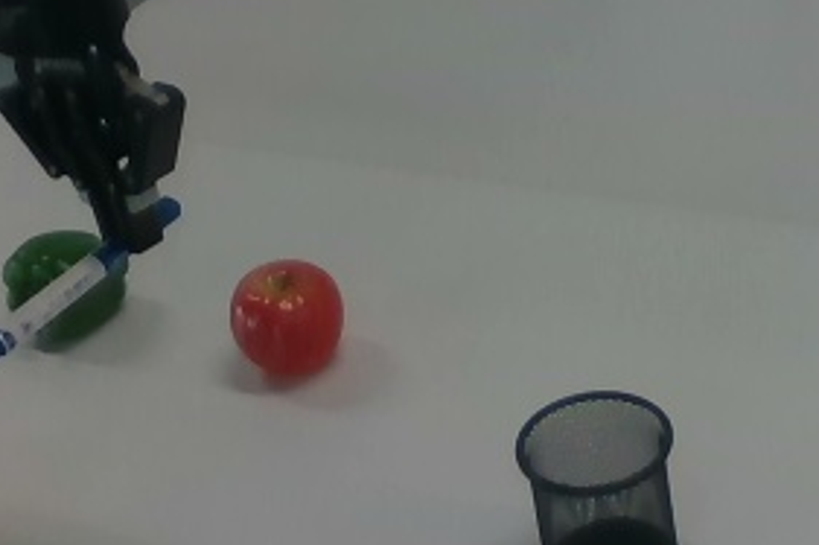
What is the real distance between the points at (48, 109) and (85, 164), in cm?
4.6
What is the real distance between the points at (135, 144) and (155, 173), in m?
0.03
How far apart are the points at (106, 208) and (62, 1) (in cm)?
13.8
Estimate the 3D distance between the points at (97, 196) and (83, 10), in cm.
12.2
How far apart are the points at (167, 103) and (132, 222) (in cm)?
8.6
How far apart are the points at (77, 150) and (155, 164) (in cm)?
5.0
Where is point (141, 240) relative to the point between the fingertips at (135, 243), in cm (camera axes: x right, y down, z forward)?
0.7, -0.1, -1.7
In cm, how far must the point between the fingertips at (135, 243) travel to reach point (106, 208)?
2.6
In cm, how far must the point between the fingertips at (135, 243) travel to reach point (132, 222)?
2.6
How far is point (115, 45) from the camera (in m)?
0.94
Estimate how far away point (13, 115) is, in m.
1.00
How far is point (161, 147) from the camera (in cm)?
95.2
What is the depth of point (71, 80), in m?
0.95
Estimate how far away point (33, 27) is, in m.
0.91
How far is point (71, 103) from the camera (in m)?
0.95
